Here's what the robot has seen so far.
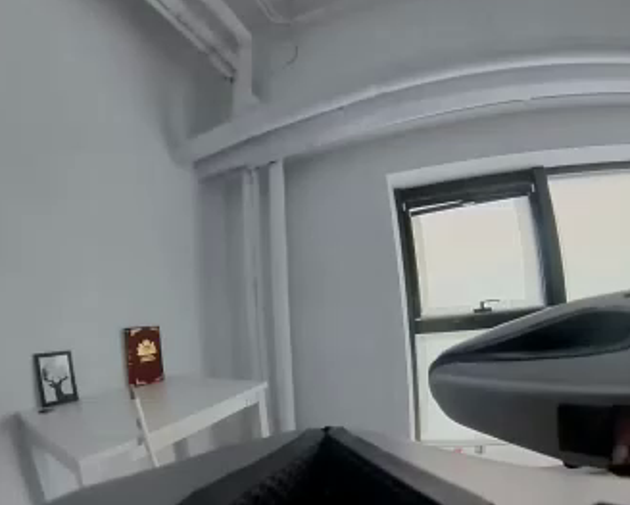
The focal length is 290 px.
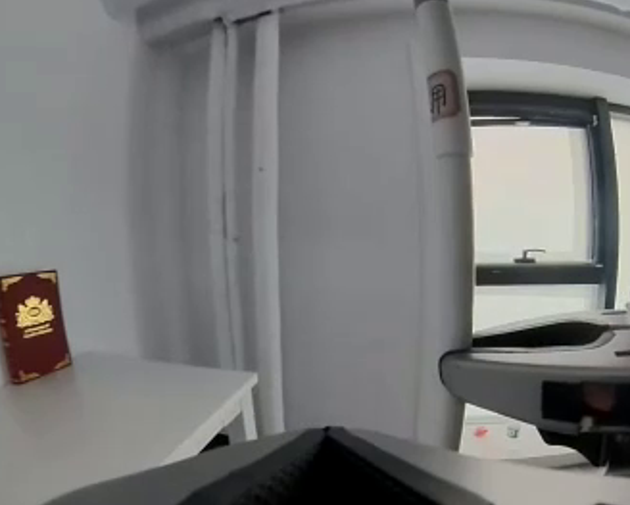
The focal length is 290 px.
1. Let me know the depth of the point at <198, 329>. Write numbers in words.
Four feet.
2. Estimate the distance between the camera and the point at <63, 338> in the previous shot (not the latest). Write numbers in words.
Three feet.
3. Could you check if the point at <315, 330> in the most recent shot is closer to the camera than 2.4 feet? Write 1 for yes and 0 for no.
0
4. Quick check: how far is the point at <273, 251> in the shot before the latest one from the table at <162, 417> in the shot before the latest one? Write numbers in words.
Three feet.
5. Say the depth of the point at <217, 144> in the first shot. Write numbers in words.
Five feet.
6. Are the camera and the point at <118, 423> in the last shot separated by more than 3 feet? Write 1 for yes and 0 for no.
0
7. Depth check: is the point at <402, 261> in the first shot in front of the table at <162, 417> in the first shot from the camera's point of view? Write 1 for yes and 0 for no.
0
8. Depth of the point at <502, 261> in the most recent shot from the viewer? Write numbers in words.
Four feet.
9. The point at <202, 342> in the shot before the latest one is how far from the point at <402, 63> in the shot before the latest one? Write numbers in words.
Six feet.
